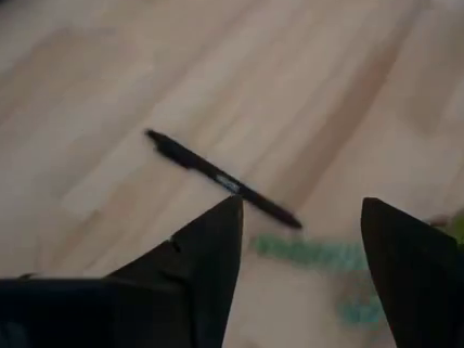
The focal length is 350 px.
Query: In this picture, how far from the camera is the black pen at pixel <169, 147>?
[A] 26.7 cm
[B] 50.8 cm
Result: [A] 26.7 cm
Query: Does the black pen at pixel <169, 147> lie left or right of the jaws?
[A] right
[B] left
Result: [B] left
